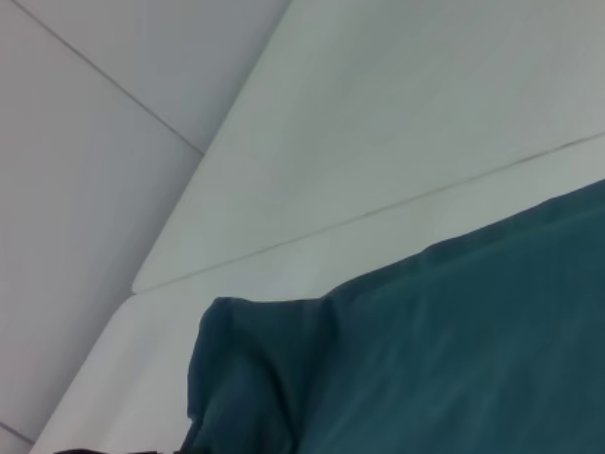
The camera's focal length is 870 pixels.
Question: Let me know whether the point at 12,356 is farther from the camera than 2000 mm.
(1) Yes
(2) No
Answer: (2) No

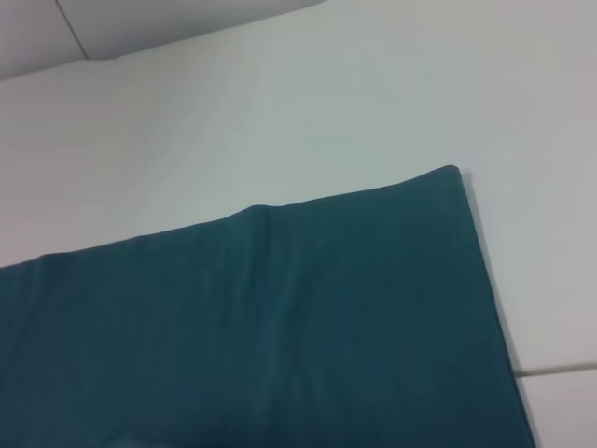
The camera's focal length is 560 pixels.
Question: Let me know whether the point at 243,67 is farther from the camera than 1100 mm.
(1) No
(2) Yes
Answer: (1) No

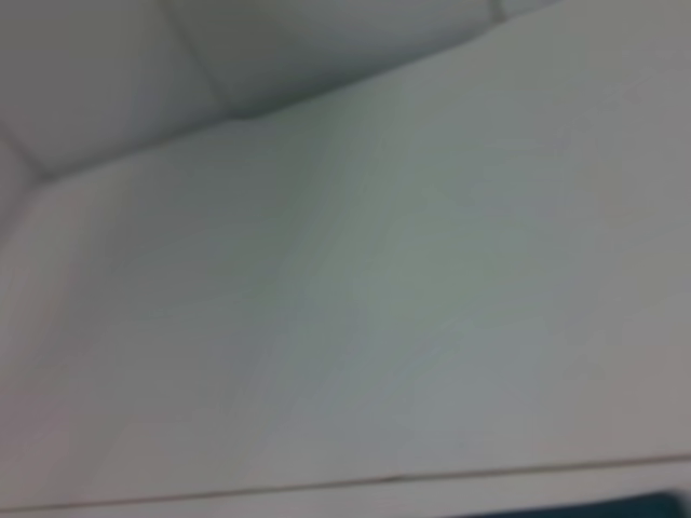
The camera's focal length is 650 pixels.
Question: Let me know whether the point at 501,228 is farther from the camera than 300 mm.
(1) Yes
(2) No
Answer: (1) Yes

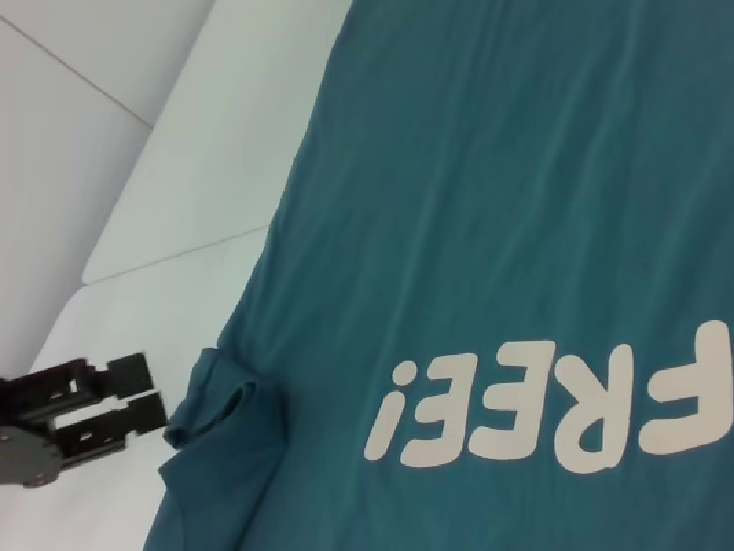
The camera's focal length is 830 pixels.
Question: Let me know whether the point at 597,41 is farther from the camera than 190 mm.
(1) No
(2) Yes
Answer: (2) Yes

